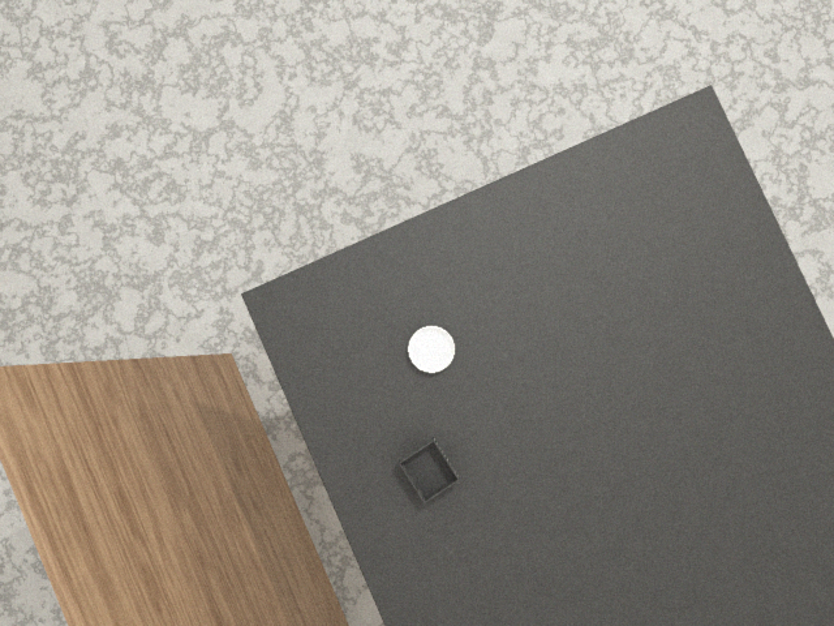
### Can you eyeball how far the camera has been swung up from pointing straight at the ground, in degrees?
3

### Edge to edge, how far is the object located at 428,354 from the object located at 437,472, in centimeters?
11.6

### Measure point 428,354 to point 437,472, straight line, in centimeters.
21.2

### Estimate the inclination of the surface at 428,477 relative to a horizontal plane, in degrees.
0

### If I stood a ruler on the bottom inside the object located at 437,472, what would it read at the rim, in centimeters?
3.0

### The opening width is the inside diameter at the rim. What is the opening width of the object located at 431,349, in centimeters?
7.9

